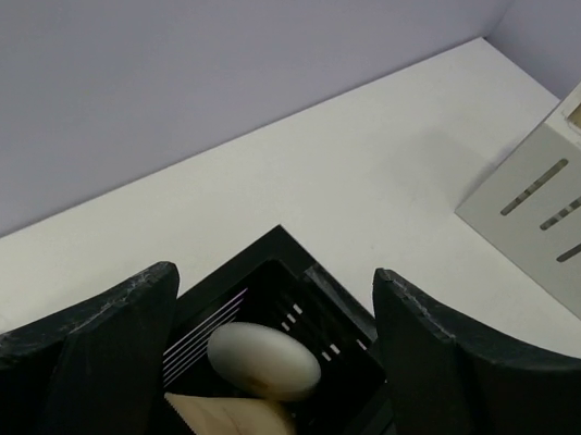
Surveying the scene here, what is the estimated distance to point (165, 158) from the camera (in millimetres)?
366

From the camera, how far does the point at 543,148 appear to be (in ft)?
1.093

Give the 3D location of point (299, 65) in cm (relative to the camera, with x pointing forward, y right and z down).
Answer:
(39.6, 0.8, -13.9)

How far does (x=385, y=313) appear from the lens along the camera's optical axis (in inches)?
5.06

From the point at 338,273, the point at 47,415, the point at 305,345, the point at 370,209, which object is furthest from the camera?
the point at 370,209

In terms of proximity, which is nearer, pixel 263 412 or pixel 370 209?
pixel 263 412

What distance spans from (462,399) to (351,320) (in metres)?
0.121

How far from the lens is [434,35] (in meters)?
0.538

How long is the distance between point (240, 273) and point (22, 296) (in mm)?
188

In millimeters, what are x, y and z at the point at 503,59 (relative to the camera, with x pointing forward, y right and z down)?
(620, 308, -229)

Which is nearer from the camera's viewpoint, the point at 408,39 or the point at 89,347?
the point at 89,347

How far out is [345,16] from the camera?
15.18 inches

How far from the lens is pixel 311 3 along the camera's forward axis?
13.47 inches

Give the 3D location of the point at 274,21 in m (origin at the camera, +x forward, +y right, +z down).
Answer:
(0.329, -0.012, -0.150)

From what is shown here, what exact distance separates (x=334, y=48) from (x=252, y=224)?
0.624 ft

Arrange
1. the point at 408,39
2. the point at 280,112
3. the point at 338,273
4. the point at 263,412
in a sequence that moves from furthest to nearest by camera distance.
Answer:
the point at 408,39 > the point at 280,112 > the point at 338,273 > the point at 263,412

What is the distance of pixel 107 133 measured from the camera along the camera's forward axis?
30.2 centimetres

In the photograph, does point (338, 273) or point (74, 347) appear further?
point (338, 273)

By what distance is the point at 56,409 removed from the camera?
7.5cm

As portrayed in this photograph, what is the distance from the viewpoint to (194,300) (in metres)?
0.179

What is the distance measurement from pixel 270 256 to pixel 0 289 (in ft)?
0.680

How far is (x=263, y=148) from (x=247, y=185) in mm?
49
